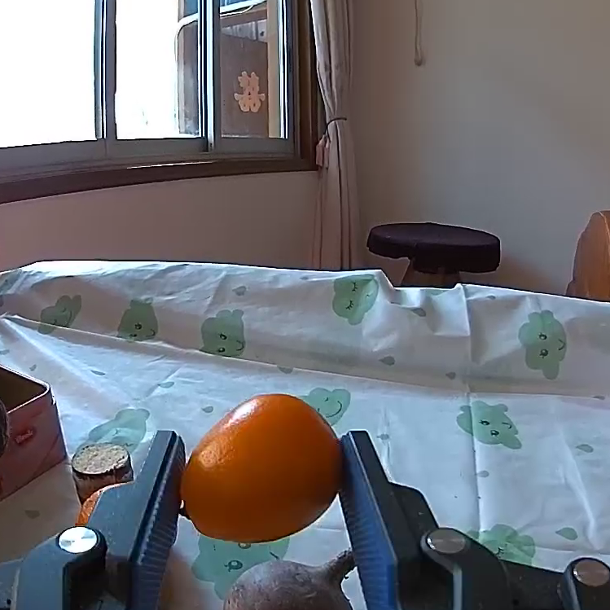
width across the tangerine at (261,472): 3.8 cm
camera range to the tangerine at (261,472): 10.1 cm
